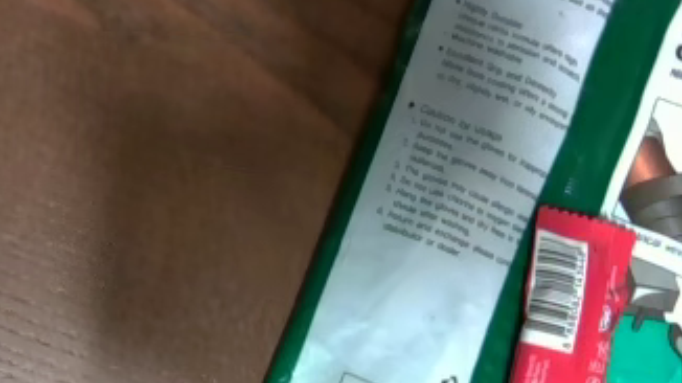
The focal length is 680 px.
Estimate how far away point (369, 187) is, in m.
0.194
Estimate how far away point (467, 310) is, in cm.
19.3
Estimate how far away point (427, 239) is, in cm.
19.3
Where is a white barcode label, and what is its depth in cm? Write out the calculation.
Location: (559, 252)
Opposite edges: (548, 347), (563, 237)
Span in the image = sqrt((563 - 548)^2 + (347 - 237)^2) = 111 px
Physical span ≈ 3.2 cm
Distance from the camera = focal length * physical span / span in the image = 680 * 3.2 / 111 = 19.6 cm
